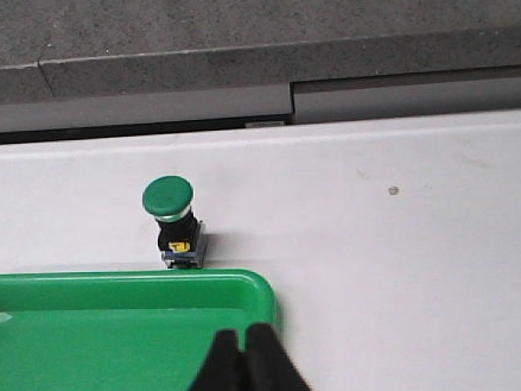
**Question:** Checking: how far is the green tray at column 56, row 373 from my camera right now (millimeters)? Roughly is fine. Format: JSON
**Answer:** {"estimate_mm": 429}

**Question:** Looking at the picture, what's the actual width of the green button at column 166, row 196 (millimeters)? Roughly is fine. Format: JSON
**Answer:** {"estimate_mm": 36}

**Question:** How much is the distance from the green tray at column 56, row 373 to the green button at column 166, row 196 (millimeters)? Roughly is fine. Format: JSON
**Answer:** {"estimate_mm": 152}

